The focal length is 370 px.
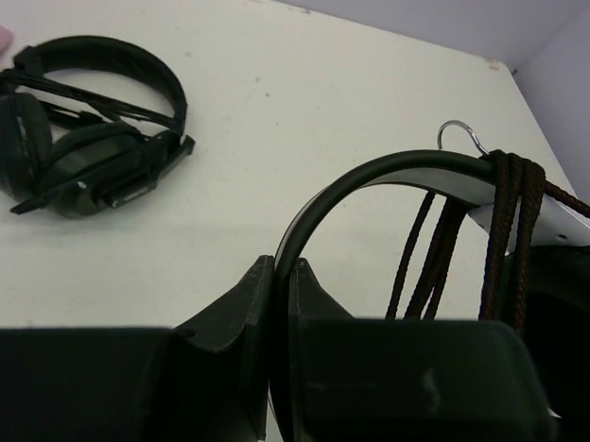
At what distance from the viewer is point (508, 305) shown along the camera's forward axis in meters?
0.134

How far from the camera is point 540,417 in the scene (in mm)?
30

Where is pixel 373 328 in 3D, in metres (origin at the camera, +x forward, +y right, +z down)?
(0.035, 0.008, 0.010)

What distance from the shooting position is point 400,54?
624 mm

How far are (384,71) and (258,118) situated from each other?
0.258m

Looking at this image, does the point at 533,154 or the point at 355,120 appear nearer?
the point at 355,120

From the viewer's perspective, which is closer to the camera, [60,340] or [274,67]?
[60,340]

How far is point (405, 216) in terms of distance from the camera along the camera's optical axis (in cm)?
45.0

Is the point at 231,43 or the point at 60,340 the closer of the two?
the point at 60,340

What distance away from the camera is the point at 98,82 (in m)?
0.386

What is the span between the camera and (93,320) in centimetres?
28.5

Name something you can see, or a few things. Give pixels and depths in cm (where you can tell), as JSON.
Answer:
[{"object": "black cable", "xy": [511, 210]}, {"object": "thin headband", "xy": [370, 177], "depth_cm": 13.8}]

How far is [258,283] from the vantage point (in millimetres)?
112

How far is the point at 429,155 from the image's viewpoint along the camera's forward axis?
14.9 centimetres

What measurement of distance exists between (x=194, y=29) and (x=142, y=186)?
0.902 feet

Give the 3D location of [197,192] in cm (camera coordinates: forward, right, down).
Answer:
(36.8, -9.7, -2.9)

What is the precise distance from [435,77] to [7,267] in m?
0.640

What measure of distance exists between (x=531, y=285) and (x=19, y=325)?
332mm
